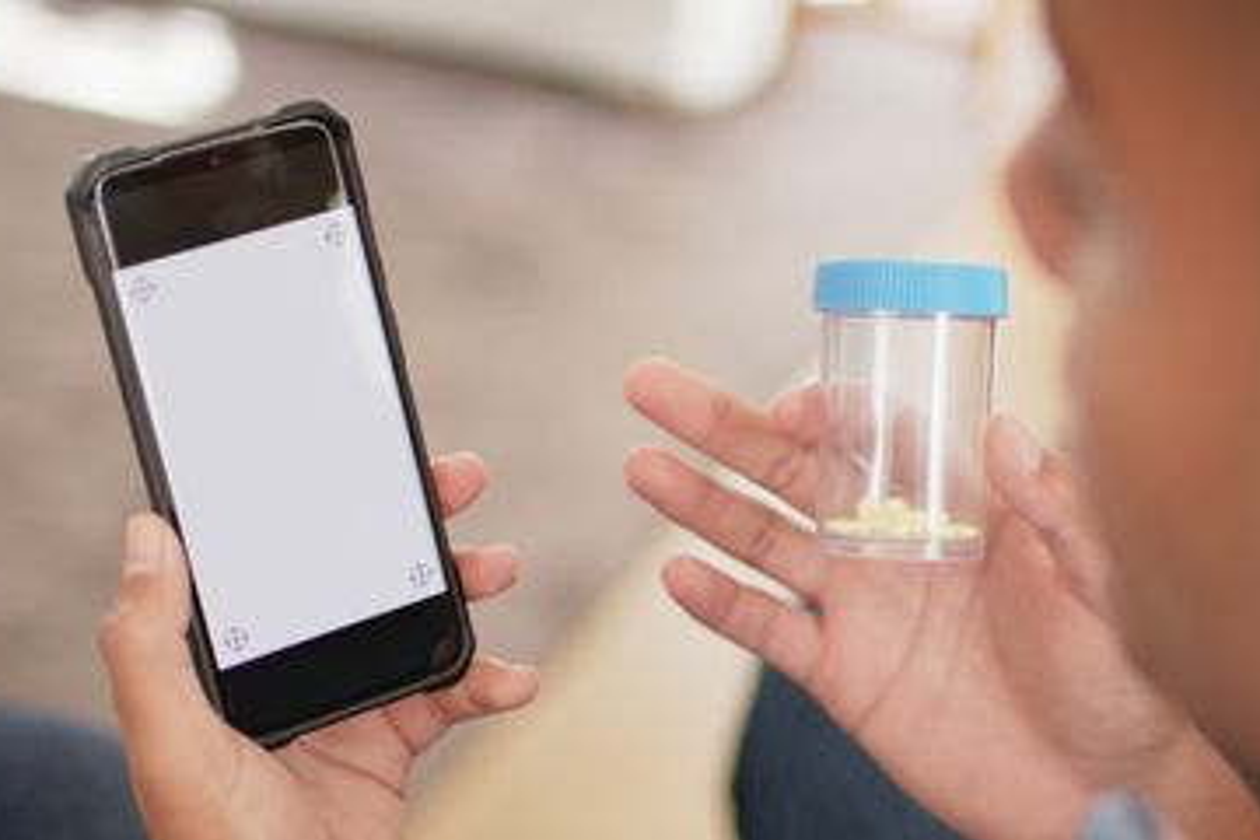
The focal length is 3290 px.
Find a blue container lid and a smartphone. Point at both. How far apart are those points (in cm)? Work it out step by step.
Blue container lid: at (911, 288), depth ≈ 83.6 cm
Smartphone: at (278, 418), depth ≈ 83.6 cm
Difference across the image ≈ 16.4 cm
Depth difference = 83.6 − 83.6 = 0.0 cm
Straight-line distance = √(difference across the image² + depth difference²) = √(16.4² + 0.0²) = 16.4 cm
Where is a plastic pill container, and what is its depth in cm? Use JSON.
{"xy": [904, 407], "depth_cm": 98.2}
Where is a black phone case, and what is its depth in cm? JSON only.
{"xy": [138, 407], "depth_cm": 81.9}
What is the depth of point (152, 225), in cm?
82.4
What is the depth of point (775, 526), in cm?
87.0
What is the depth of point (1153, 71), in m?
0.567
